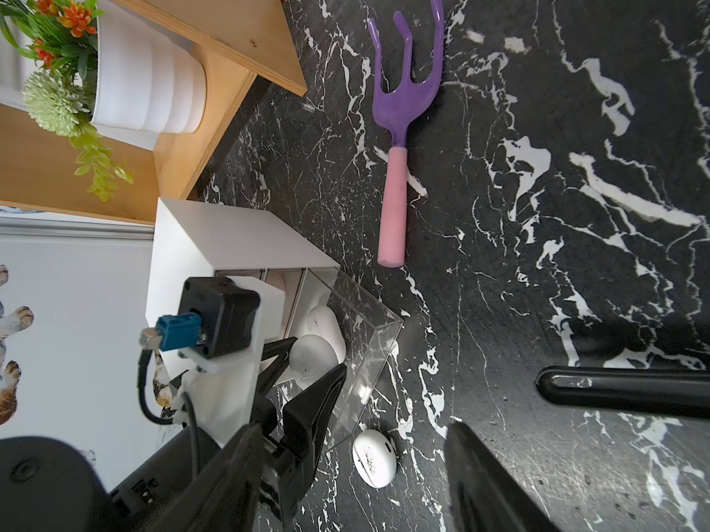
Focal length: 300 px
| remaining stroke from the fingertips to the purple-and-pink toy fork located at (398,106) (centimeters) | 25.5 |
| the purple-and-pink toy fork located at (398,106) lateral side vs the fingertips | right |
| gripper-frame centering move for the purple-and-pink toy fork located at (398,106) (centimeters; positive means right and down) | 3.9, -8.8 |
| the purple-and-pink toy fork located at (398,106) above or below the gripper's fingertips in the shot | above |
